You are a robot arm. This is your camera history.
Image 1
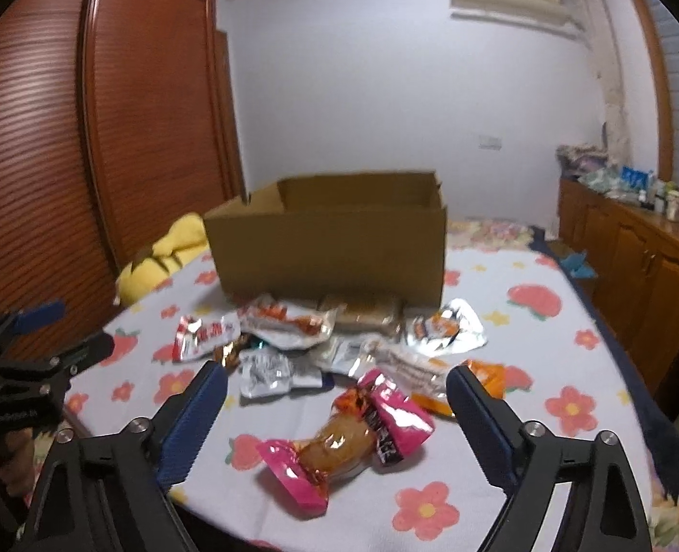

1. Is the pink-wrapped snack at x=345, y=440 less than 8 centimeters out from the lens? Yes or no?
No.
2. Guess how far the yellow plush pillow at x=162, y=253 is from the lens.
71.0 centimeters.
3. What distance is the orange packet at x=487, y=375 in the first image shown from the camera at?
22.0 centimeters.
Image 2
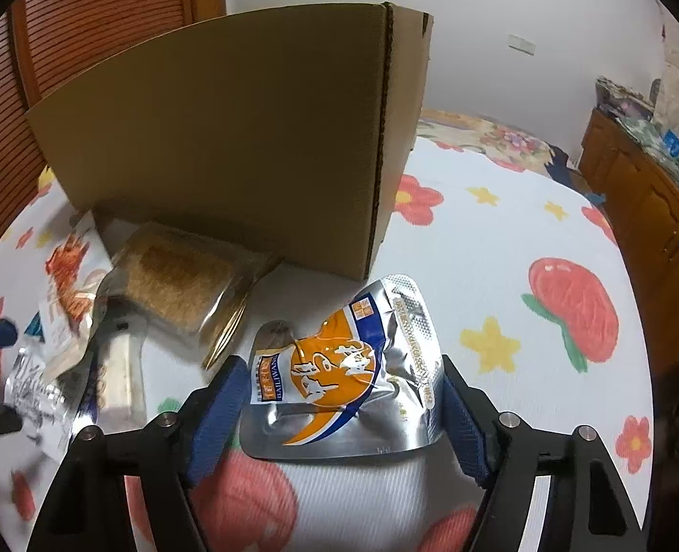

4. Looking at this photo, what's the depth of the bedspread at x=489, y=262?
15.9 centimeters.
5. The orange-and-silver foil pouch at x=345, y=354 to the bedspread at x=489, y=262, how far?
11.1 centimeters.
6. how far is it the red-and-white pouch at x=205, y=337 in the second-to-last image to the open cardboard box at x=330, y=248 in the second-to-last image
17.8 centimeters.
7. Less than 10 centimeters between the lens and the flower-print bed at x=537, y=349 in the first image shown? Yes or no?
No.
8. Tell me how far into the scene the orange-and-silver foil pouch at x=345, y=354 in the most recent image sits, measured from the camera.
9.9 centimeters.
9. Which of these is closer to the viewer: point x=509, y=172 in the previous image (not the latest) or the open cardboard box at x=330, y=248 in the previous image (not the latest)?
The open cardboard box at x=330, y=248 in the previous image (not the latest).
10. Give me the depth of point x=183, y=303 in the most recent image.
11.9 centimeters.
